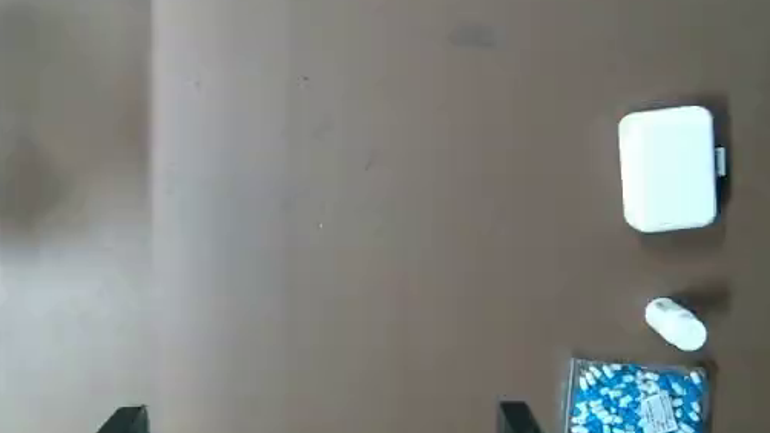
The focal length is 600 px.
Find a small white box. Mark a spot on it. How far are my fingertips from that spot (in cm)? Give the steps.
Where the fingertips would meet: at (328, 409), depth ≈ 15.6 cm
Small white box: at (671, 158), depth ≈ 51.5 cm
Forward = object depth - fingertip depth = 51.5 - 15.6 = 35.9 cm
Right of the fingertips ≈ 27.9 cm
Down from the fingertips ≈ -9.1 cm
Straight-line distance = sqrt(forward^2 + right^2 + down^2) = sqrt(35.9^2 + 27.9^2 + (-9.1)^2) = 46.4 cm
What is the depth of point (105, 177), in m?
0.58
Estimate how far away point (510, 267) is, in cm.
57.2
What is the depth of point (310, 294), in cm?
58.6
